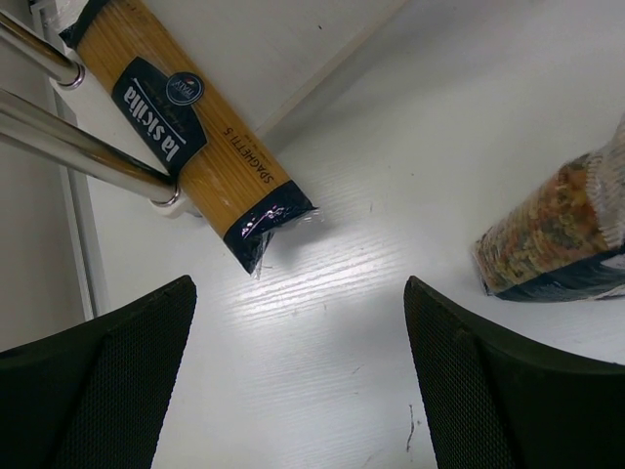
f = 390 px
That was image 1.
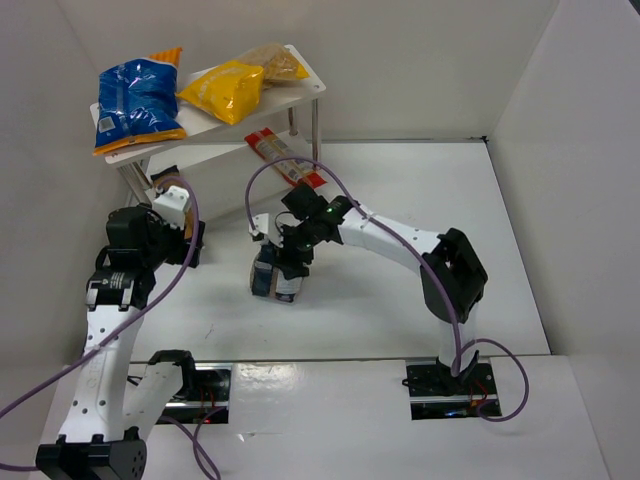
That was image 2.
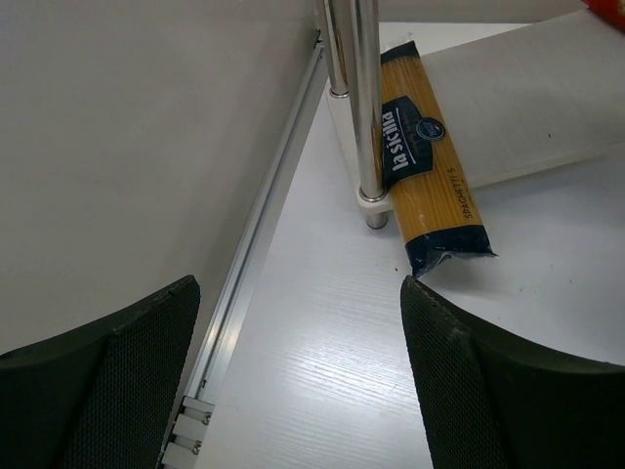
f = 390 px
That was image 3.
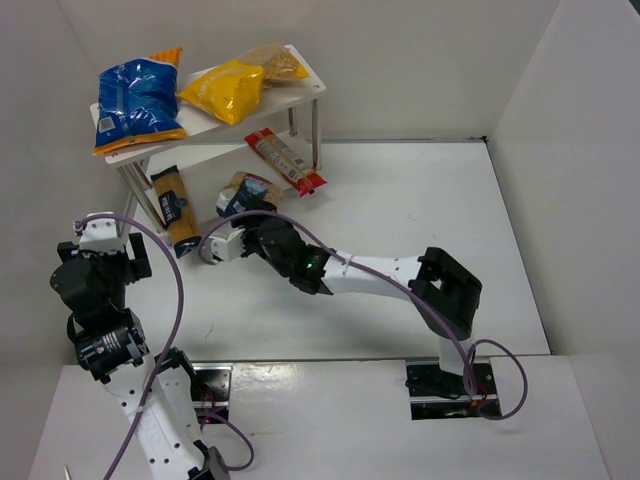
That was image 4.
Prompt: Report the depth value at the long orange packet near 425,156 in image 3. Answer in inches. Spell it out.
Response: fifteen inches

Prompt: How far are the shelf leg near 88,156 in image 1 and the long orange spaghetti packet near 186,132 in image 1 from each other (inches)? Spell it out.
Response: three inches

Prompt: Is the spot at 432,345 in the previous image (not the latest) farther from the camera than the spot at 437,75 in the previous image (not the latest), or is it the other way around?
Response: the spot at 437,75 in the previous image (not the latest)

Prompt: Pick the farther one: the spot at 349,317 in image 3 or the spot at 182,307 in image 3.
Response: the spot at 349,317 in image 3

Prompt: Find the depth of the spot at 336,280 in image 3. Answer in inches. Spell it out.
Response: seventeen inches

